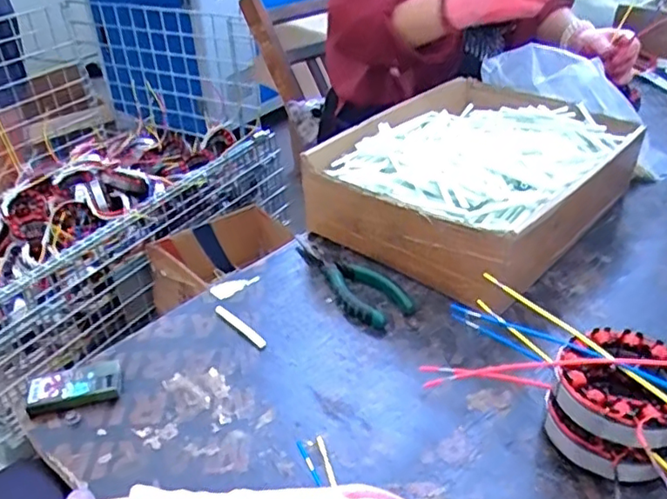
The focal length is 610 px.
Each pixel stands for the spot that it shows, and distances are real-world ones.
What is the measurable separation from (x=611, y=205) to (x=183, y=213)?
2.718 feet

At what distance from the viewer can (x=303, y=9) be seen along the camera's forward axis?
1311mm

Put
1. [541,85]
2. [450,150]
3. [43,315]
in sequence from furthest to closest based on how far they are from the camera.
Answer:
[43,315], [541,85], [450,150]

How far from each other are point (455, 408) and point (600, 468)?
4.16 inches

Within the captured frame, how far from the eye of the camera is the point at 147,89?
1506 mm

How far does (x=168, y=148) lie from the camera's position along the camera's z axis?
5.065ft

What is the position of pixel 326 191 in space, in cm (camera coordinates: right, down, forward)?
(-0.7, -5.8, 60.9)

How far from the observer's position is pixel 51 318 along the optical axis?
103.4cm

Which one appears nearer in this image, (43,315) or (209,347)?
(209,347)

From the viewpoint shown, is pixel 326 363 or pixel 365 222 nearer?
pixel 326 363

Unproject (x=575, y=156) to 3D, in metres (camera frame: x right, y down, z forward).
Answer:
(0.252, -0.098, 0.634)

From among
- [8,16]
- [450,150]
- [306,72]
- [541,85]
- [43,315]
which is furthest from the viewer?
[8,16]

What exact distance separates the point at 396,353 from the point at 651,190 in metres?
0.423

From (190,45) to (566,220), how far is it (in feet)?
3.802

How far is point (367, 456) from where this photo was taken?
42.2 centimetres

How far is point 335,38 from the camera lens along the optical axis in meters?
0.917

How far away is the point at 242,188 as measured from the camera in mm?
1373

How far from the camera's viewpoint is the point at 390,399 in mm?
465

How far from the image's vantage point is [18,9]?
142.8 centimetres

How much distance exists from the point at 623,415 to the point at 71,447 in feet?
1.224

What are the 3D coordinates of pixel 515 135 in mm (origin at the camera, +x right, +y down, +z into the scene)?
(196, -124, 657)

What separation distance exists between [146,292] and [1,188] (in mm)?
619

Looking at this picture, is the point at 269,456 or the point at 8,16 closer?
the point at 269,456
